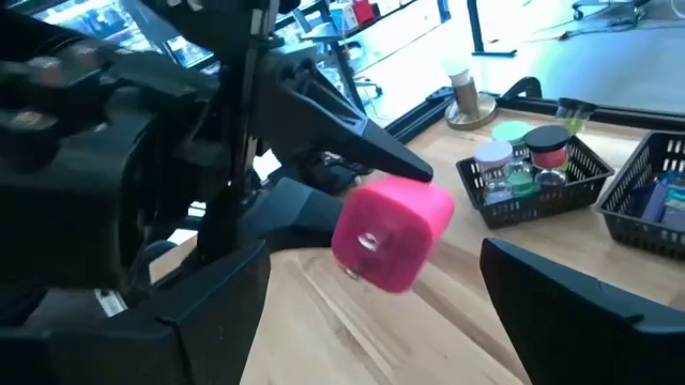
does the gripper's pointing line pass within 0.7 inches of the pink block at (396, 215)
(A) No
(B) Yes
B
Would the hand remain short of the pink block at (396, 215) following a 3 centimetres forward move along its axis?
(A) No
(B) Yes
A
